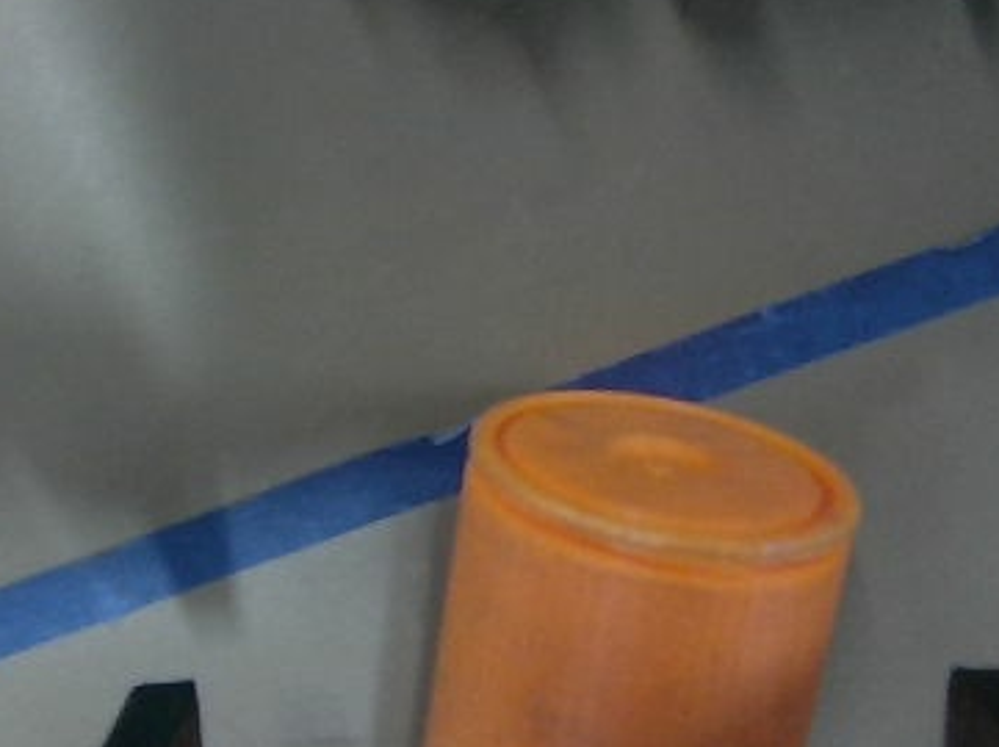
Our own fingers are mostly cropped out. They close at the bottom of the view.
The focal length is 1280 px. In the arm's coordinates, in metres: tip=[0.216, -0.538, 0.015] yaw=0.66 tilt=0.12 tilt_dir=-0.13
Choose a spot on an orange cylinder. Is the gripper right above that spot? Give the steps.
Orange cylinder: pixel (635, 662)
Spot straight below the gripper: (563, 711)
Offset right in the picture ≈ 0.005 m
Offset up in the picture ≈ 0.018 m
Picture right, in the arm's axes = (cos(yaw), sin(yaw)) = (cos(0.66), sin(0.66)) = (0.790, 0.613)
Picture up, in the arm's axes = (-sin(yaw), cos(yaw)) = (-0.613, 0.790)
Move = offset right × picture right + offset up × picture up = 0.005 × (0.790, 0.613) + 0.018 × (-0.613, 0.790) = (-0.007, 0.017) m
New position = tip + move = (0.216, -0.538) + (-0.007, 0.017) = (0.209, -0.521) m
Distance to move = √((-0.007)² + 0.017²) = 0.018 m
Lined up (within 0.02 m)? 0.018 < 0.02, so yes
